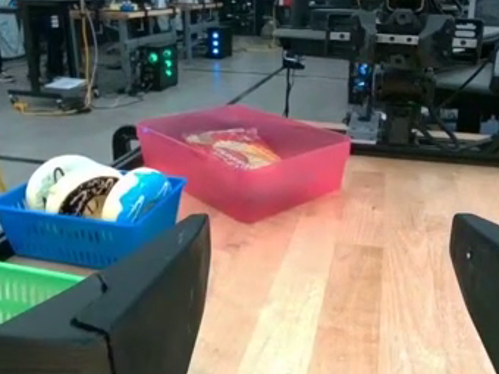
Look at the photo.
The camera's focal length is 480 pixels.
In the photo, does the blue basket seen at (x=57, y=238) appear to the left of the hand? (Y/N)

Y

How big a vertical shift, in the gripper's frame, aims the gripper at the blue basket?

16.2 cm down

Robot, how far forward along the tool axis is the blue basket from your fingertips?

Approx. 26.6 cm

